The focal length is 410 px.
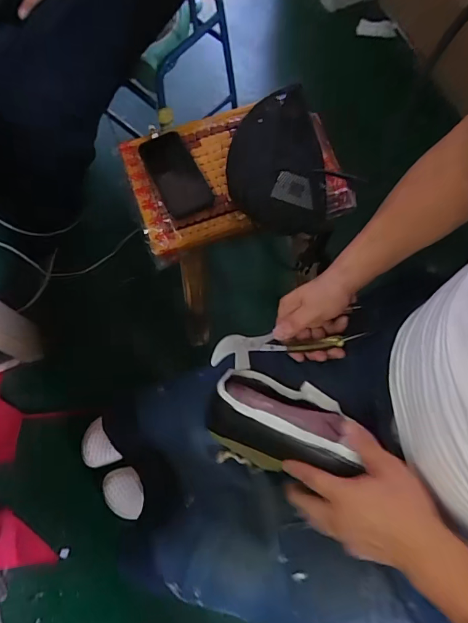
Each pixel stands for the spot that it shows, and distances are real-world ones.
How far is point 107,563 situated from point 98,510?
0.110 m

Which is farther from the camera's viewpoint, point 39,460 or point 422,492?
point 39,460

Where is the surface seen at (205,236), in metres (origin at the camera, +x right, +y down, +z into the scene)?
(-0.047, -0.123, 0.671)

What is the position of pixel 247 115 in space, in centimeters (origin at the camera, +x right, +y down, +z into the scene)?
(2.3, -33.8, 71.0)

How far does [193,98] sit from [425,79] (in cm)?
73.3

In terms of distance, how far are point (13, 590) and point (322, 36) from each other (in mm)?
1708

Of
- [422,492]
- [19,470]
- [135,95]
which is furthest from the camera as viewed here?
[135,95]

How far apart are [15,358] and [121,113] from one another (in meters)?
0.692

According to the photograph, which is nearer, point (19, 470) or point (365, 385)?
point (365, 385)

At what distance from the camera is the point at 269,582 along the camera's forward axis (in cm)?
44.9

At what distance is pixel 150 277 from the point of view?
1.094 metres

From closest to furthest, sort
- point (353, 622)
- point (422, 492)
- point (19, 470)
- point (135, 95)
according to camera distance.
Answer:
point (422, 492) < point (353, 622) < point (19, 470) < point (135, 95)

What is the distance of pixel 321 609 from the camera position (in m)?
0.433

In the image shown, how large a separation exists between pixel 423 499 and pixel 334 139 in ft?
4.244

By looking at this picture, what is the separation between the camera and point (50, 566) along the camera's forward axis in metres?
0.861

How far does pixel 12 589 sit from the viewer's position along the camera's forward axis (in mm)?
845

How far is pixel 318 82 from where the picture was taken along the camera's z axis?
1.318 m

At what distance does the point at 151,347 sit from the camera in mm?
1049

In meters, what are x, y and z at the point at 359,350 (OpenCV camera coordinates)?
(0.154, 0.049, 0.507)

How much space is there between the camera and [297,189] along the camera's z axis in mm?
630

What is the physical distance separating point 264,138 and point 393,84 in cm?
84.6

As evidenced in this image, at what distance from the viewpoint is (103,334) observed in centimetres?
103.4

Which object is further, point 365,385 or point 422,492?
point 365,385
